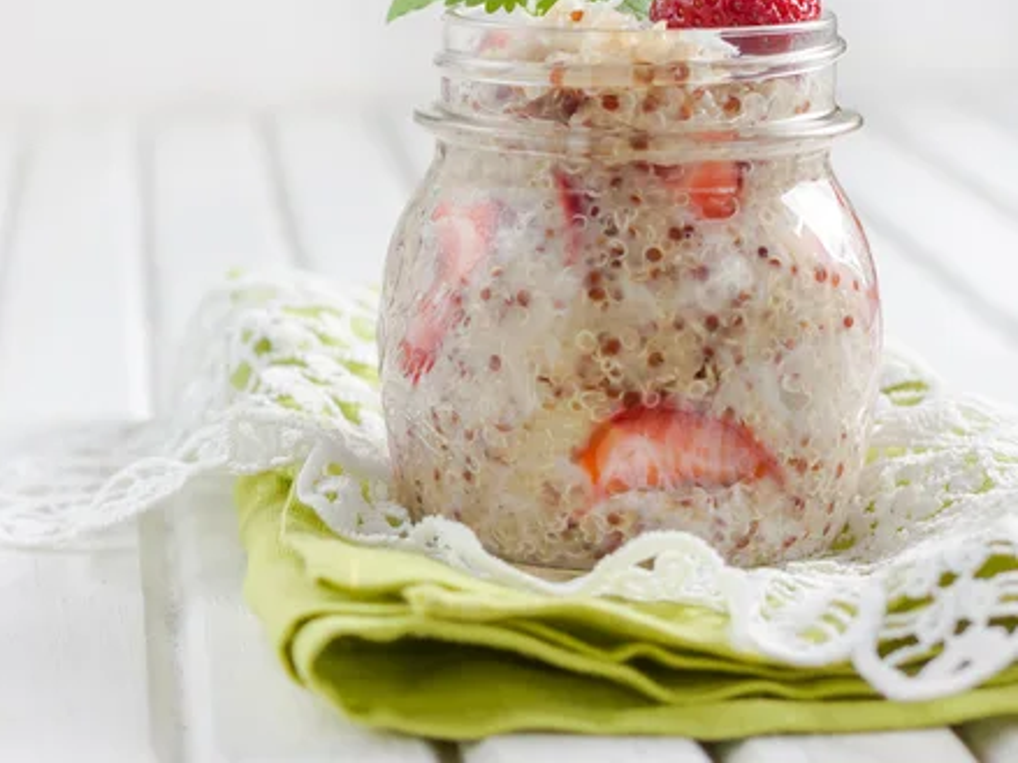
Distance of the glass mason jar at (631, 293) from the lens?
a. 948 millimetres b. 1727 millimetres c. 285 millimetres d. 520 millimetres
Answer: d
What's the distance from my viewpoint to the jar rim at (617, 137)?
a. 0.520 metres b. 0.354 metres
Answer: a
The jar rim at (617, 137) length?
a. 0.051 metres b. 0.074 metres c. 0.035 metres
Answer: b
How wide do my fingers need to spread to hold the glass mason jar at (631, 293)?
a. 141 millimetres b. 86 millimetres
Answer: b
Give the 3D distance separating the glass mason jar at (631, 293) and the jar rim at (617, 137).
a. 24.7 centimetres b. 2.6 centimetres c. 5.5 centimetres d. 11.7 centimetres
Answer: b
